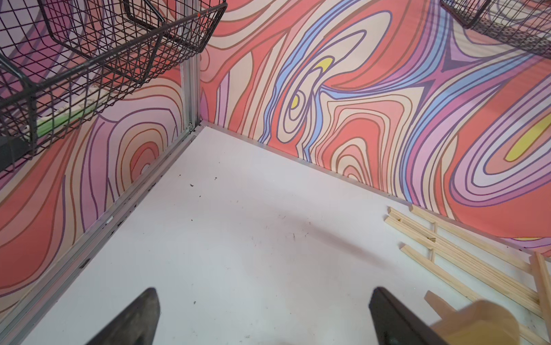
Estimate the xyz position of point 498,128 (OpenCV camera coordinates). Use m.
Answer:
(0.462, -0.086, 0.496)

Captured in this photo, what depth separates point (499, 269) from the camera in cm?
55.1

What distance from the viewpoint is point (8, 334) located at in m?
0.29

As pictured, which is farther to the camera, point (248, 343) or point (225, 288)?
point (225, 288)

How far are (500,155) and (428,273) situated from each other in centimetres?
29.3

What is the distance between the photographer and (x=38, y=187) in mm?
303

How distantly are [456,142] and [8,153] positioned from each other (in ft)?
2.31

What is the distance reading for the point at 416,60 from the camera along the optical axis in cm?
45.9

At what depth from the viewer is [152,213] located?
1.408ft

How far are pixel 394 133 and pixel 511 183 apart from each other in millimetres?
290

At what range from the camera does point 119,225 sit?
0.41 metres

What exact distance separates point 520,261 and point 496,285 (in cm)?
15.1

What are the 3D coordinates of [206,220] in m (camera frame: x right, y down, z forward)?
(-0.138, 0.089, 0.448)

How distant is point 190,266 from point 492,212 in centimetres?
74.0

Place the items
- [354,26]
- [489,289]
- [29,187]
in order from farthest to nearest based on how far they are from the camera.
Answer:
1. [489,289]
2. [354,26]
3. [29,187]

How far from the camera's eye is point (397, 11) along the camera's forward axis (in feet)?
1.38

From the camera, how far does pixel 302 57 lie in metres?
0.50

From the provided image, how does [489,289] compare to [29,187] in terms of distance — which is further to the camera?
[489,289]

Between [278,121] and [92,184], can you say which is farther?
[278,121]

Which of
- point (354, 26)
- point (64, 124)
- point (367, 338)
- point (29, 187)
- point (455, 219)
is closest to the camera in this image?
point (64, 124)

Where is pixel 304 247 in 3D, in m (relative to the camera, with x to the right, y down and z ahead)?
(0.059, 0.141, 0.463)

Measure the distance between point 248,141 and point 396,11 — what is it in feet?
1.37

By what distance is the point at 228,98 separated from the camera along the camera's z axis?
608 millimetres
